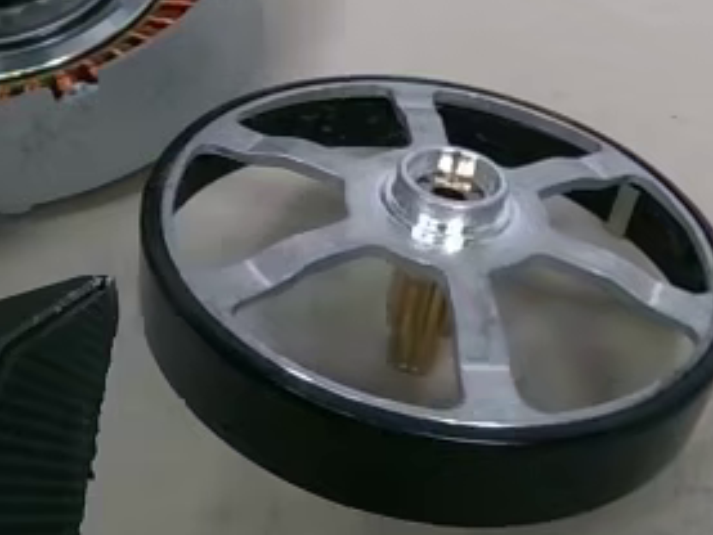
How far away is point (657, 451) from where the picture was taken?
121 mm

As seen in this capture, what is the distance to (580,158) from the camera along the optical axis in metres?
0.151

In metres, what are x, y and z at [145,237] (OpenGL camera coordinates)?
(-0.026, 0.004, -0.127)

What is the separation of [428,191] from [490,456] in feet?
0.130

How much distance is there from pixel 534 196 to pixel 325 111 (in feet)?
0.131

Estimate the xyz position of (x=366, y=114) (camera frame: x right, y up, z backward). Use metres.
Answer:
(0.002, 0.024, -0.164)

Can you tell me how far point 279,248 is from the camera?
0.131 metres

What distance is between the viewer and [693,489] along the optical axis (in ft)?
0.459

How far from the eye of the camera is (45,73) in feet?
0.587

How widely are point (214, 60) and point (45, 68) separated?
0.103 feet

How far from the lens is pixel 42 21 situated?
18.7 cm

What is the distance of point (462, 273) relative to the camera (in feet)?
0.423

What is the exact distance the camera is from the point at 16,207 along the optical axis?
184 mm

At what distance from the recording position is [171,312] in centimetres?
11.9

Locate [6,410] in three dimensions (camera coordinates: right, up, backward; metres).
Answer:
(-0.025, -0.010, -0.074)

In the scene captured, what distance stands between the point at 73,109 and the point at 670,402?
109mm

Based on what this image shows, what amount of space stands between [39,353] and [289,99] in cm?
8.6
